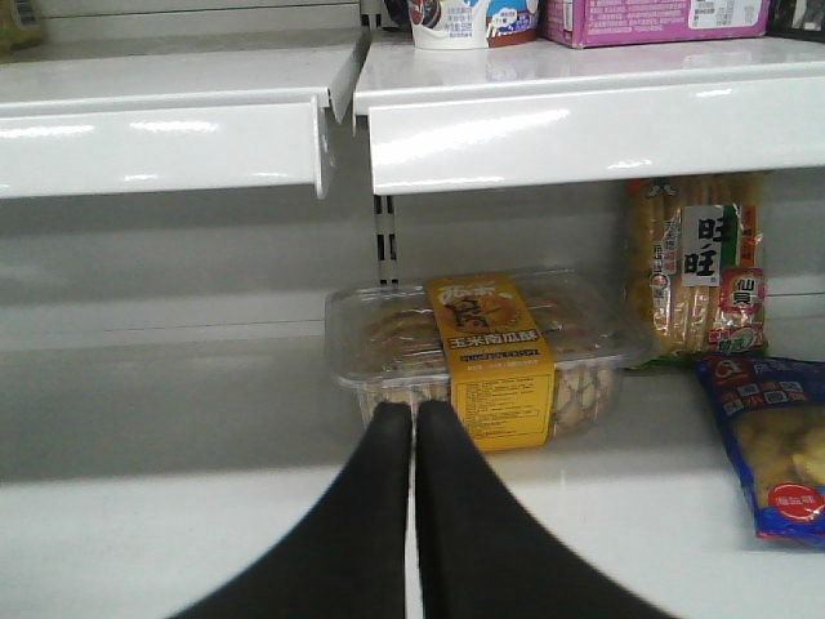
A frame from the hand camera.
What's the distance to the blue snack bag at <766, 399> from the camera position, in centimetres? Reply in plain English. The blue snack bag at <766, 399> sits 47.5 centimetres from the camera.
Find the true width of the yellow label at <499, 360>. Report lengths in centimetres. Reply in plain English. Width-wise, the yellow label at <499, 360> comes in at 7.2 centimetres.
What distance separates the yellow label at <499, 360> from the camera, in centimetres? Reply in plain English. The yellow label at <499, 360> appears at a camera distance of 43.6 centimetres.
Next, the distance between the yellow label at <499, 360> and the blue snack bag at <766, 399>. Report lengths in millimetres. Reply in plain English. From the yellow label at <499, 360> to the blue snack bag at <766, 399> it is 207 millimetres.
